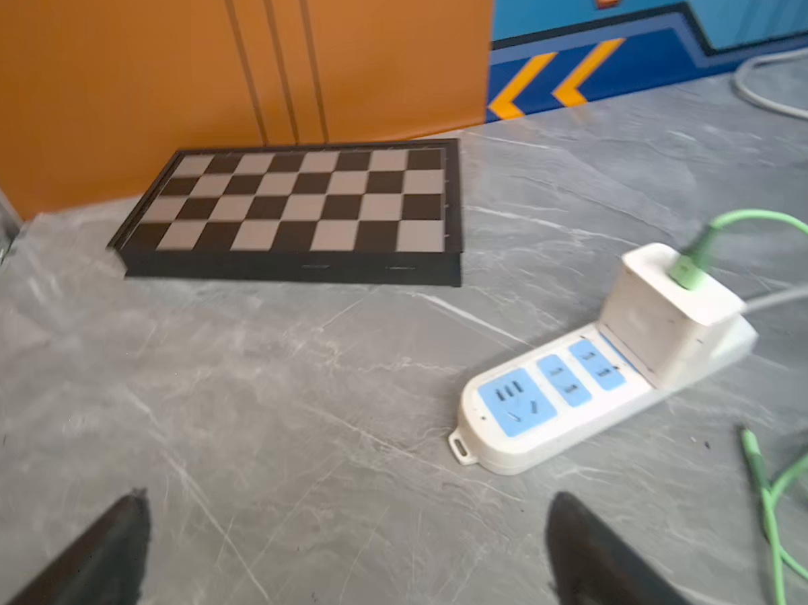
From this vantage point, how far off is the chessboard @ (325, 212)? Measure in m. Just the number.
0.401
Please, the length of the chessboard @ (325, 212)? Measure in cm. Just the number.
31.1
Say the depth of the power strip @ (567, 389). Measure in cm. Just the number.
26.8
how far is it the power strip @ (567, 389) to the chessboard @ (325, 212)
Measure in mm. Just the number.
230
